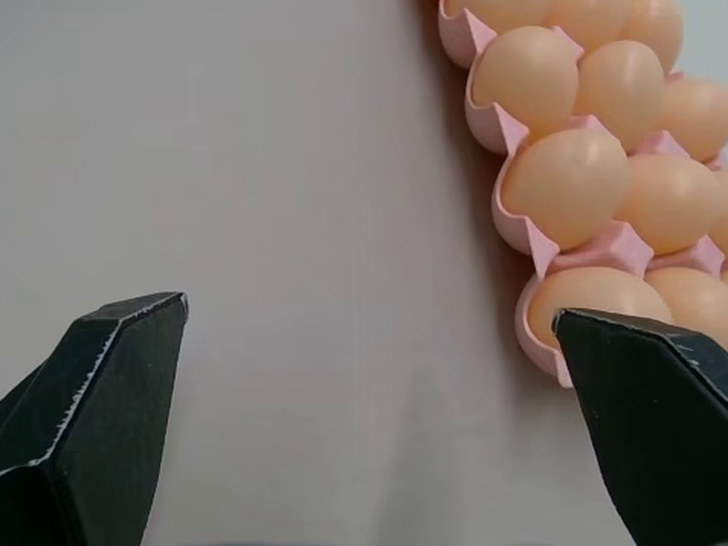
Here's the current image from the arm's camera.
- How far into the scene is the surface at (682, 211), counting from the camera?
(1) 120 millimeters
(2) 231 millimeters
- (2)
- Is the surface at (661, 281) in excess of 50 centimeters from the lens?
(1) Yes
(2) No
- (2)
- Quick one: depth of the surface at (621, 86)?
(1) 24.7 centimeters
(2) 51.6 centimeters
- (1)
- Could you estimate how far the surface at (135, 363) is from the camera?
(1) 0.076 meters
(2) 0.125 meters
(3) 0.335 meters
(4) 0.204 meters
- (1)
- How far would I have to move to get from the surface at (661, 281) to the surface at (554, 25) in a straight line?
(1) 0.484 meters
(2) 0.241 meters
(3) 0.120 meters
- (3)
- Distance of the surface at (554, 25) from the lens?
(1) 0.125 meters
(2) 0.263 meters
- (2)
